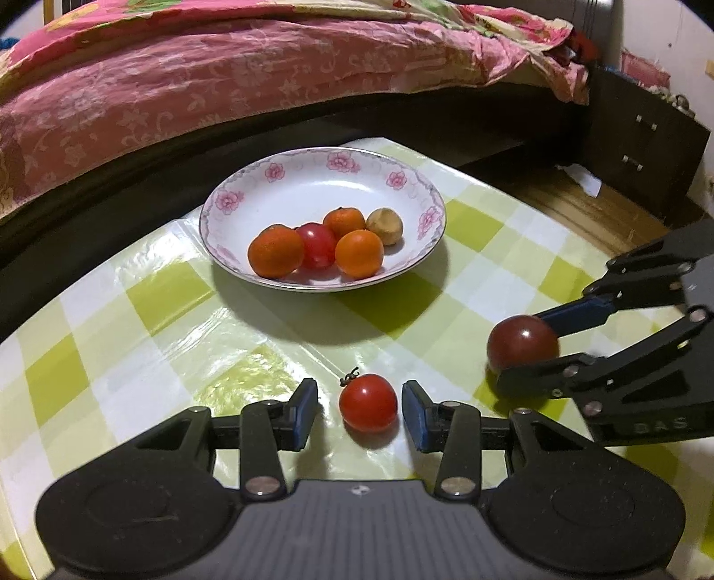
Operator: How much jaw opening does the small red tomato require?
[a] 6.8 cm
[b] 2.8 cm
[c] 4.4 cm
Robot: [b] 2.8 cm
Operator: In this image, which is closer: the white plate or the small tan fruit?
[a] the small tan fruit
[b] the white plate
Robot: [a] the small tan fruit
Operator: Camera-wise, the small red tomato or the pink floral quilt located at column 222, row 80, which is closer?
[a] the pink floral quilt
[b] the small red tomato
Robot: [b] the small red tomato
